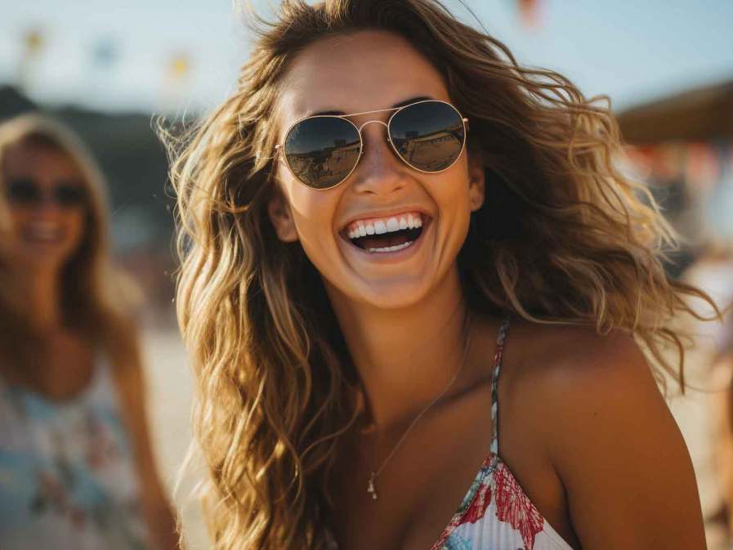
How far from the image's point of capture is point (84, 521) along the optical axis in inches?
116

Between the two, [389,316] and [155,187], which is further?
[155,187]

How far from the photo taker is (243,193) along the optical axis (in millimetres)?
2299

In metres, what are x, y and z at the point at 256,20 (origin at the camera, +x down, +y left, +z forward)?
(-0.82, 0.35, 2.22)

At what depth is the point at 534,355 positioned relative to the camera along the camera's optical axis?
173 centimetres

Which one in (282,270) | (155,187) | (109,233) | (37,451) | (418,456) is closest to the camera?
(418,456)

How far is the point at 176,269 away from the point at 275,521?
3.14 ft

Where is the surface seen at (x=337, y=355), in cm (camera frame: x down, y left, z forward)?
(28, 10, 243)

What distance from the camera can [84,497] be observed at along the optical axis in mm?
2984

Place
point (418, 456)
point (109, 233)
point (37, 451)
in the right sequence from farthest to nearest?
point (109, 233), point (37, 451), point (418, 456)

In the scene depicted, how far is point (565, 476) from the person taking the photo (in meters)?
1.58

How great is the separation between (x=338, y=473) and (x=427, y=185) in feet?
3.32

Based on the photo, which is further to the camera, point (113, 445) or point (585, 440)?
point (113, 445)

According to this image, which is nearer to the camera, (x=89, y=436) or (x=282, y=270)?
(x=282, y=270)

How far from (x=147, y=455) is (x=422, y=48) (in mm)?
2352

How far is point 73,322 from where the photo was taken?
138 inches

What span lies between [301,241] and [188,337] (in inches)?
24.4

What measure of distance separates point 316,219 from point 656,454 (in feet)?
3.45

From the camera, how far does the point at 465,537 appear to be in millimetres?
1616

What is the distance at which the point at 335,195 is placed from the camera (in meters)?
1.89

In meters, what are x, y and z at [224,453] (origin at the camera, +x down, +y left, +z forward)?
(0.57, 0.45, 2.21)

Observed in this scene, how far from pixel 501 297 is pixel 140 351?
2181 mm

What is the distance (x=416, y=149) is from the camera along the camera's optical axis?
6.00 feet
